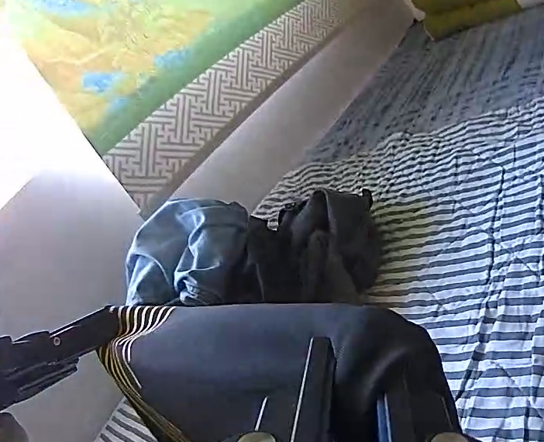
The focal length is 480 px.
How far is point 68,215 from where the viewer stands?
914 mm

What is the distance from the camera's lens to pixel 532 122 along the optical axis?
26.27 inches

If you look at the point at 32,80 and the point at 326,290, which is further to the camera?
the point at 32,80

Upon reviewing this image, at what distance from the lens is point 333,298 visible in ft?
1.989

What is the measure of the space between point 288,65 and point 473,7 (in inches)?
24.67

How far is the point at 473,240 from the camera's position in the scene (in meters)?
0.552

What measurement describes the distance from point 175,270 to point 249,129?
2.154 feet

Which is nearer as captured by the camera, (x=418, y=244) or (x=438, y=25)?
(x=418, y=244)

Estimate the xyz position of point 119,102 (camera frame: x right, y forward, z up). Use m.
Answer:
(-0.329, 0.967, 0.247)

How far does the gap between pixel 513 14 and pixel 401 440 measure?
152.3 centimetres

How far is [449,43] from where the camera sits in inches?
55.22

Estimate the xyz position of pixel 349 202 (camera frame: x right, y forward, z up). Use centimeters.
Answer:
(11.6, 71.9, 2.7)

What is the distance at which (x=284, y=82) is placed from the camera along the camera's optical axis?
4.229ft

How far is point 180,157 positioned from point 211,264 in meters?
0.504

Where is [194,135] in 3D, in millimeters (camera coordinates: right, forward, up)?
(-179, 1082, 194)

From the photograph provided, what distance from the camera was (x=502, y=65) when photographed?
976 mm

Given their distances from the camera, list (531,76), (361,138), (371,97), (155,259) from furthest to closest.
(371,97), (361,138), (531,76), (155,259)

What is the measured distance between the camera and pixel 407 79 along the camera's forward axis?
1.314 metres

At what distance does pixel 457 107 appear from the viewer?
93.8cm

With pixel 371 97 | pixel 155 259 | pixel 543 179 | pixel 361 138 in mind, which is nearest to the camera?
pixel 543 179

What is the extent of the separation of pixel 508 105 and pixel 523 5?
68.2cm

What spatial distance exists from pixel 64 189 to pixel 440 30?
125.5 centimetres

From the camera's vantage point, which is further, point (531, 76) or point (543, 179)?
point (531, 76)
